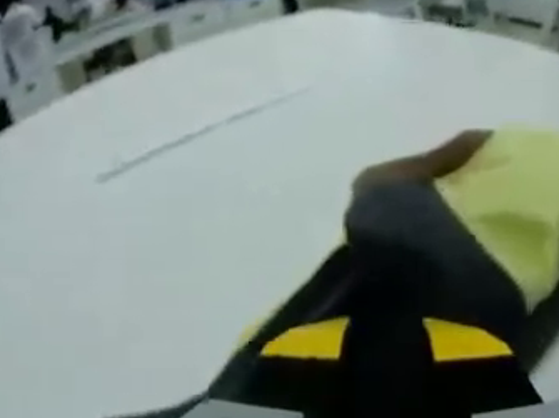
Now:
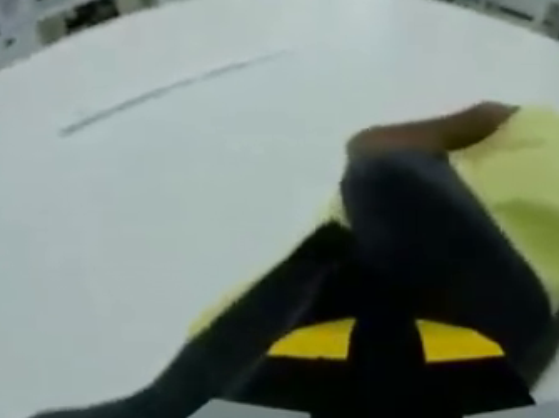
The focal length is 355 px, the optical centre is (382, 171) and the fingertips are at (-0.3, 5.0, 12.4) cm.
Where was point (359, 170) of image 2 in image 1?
[360, 204]
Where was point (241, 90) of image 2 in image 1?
[261, 134]
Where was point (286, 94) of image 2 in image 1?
[302, 134]
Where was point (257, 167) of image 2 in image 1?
[279, 204]
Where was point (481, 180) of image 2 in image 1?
[461, 200]
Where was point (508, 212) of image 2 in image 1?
[485, 224]
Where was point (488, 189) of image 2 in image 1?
[467, 207]
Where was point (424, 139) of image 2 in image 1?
[414, 170]
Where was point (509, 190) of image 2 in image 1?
[486, 205]
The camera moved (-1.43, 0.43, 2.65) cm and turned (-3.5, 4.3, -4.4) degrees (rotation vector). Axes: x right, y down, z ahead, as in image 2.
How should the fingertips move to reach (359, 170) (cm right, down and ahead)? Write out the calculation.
In image 1: (360, 204)
Lens distortion: small
Without the rotation = (360, 204) rotated by (3.5, -4.3, 4.4) degrees = (332, 180)
Disparity in x = 332 − 359 = -27 px
Pixels from centre = 332 − 382 = -50 px
Depth = (focal length × move right − pixels from centre × move ahead) ÷ disparity = (355 × (-1.43) − (-50) × 2.65) ÷ (-27) = (-507.65 − (-132.5)) ÷ (-27) = -375.15 ÷ (-27) = 13.9 cm
Right of the camera = (x − centre x) × depth ÷ focal length = (359 − 382) × 13.9 ÷ 355 = -0.9 cm
Down from the camera = (y − centre y) × depth ÷ focal length = (170 − 171) × 13.9 ÷ 355 = 0.0 cm
From the fingertips = (right, down, depth) − fingertips = (-0.9, 0.0, 13.9) − (-0.3, 5.0, 12.4) = (-0.6, -5.0, 1.5) cm
Would the fingertips close on that exact spot? no
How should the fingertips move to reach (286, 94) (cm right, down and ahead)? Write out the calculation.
In image 1: (302, 134)
Lens distortion: too large to triangulate
Depth ≈ 30.8 cm
Right of the camera ≈ -8.7 cm
Down from the camera ≈ -7.0 cm
From the fingertips = (right, down, depth) − fingertips = (-8.7, -7.0, 30.8) − (-0.3, 5.0, 12.4) = (-8.4, -12.0, 18.4) cm
Would the fingertips close on that exact spot? no
